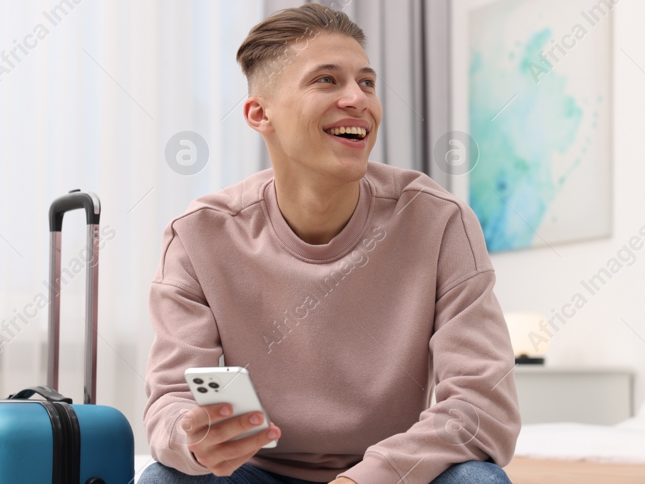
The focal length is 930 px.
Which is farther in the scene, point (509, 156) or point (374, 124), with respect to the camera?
point (509, 156)

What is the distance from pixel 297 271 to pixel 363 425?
0.25m

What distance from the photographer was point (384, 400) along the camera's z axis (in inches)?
51.6

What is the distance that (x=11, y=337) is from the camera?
10.3ft

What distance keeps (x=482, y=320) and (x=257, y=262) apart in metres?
0.35

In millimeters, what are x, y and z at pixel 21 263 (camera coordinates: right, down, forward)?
(-1023, 74, 3168)

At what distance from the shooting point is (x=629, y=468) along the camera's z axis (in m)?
1.96

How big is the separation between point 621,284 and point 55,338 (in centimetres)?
227

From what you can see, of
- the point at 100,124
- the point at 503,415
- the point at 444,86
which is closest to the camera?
the point at 503,415

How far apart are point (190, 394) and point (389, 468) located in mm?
298

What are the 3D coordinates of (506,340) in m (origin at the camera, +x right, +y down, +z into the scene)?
(0.26, 0.14, 1.29)

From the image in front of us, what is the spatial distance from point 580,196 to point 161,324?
2479 mm

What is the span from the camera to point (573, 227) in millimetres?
3525

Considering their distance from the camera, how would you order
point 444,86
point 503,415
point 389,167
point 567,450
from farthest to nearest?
point 444,86
point 567,450
point 389,167
point 503,415

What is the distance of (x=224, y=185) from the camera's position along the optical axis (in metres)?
3.59

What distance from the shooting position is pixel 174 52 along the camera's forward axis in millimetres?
3569

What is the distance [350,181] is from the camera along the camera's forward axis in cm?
139

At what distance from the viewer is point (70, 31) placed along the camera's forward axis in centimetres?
337

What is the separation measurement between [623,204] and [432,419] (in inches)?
95.9

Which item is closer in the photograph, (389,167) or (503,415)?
(503,415)

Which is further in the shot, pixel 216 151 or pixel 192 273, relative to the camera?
pixel 216 151

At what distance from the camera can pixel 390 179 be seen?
4.86ft

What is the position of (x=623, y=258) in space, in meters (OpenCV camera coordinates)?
(1.09, 0.06, 3.38)
